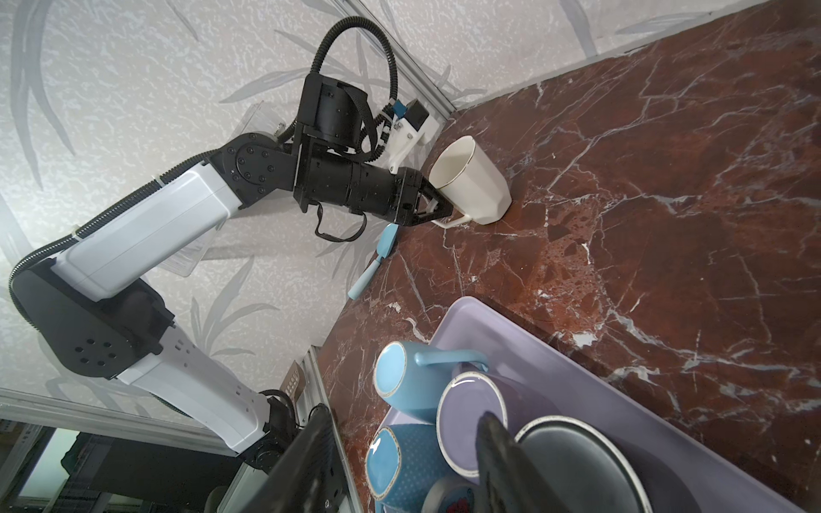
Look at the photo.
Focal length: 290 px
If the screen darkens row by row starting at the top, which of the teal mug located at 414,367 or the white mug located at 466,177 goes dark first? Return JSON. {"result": "the white mug"}
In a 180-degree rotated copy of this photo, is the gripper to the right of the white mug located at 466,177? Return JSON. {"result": "yes"}
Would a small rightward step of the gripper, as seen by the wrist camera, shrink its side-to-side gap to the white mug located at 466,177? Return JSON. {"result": "yes"}
